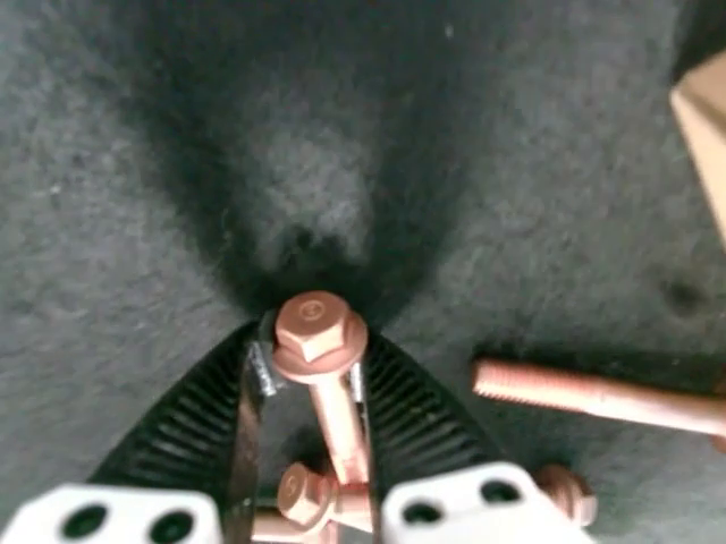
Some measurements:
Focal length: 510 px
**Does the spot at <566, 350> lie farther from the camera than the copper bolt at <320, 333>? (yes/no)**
yes

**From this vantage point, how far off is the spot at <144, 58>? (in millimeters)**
109 mm, roughly.

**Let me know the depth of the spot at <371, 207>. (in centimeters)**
I'd estimate 11.7 cm.

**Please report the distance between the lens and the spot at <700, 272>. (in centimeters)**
11.1 cm or so.

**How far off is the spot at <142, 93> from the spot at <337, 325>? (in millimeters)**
Close to 67 mm.

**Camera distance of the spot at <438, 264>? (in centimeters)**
Around 12.3 cm.

